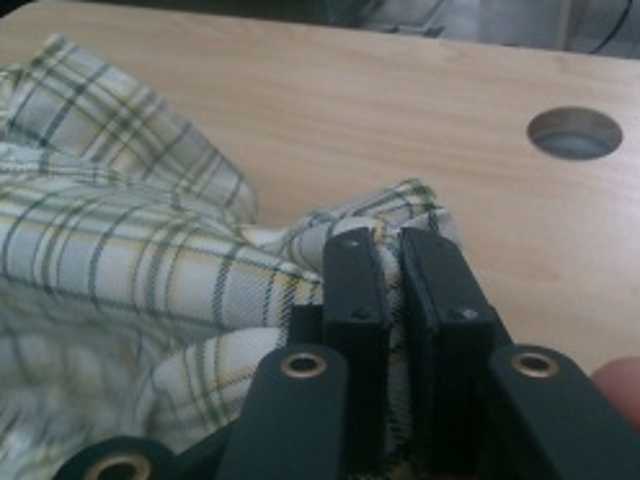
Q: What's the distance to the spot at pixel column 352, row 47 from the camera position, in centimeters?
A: 41.1 cm
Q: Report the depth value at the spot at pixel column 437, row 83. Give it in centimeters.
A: 36.0 cm
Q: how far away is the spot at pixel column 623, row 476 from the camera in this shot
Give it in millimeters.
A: 52 mm
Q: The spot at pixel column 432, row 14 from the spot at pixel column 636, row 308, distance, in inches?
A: 65.0 in
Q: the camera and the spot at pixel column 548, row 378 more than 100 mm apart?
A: no
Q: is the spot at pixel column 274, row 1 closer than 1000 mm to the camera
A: no
